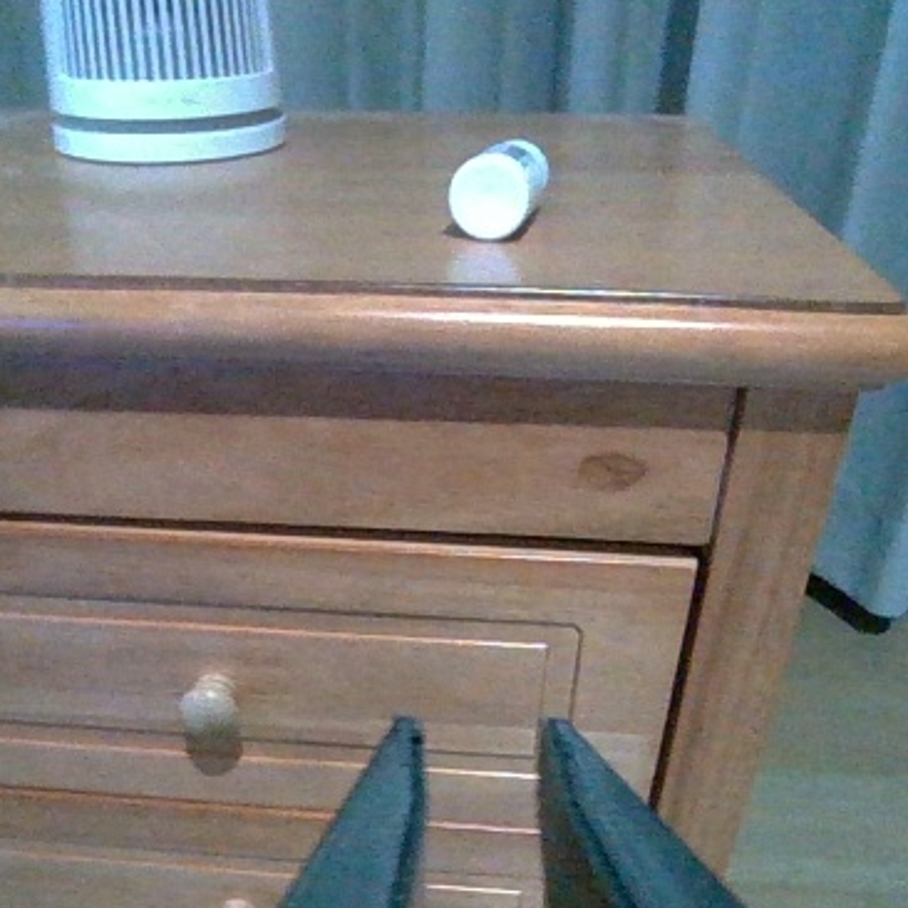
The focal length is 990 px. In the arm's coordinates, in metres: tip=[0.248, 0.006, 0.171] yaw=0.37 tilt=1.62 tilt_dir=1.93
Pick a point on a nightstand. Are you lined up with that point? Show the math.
Nightstand: at (222, 457)
Going straight down, the gripper lands: below the image
Error right in the image ≈ -0.071 m
Error up in the image ≈ 0.251 m
Image right, in the arm's axes = (cos(yaw), sin(yaw)) = (cos(0.37), sin(0.37)) = (0.932, 0.362)
Image up, in the arm's axes = (-sin(yaw), cos(yaw)) = (-0.362, 0.932)
Move = error right · image right + error up · image up = -0.071 · (0.932, 0.362) + 0.251 · (-0.362, 0.932) = (-0.157, 0.208) m
Target = tip + move = (0.248, 0.006) + (-0.157, 0.208) = (0.091, 0.214) m
Length of the move = √((-0.157)² + 0.208²) = 0.261 m
Lined up (within 0.02 m)? 0.261 ≥ 0.02, so no
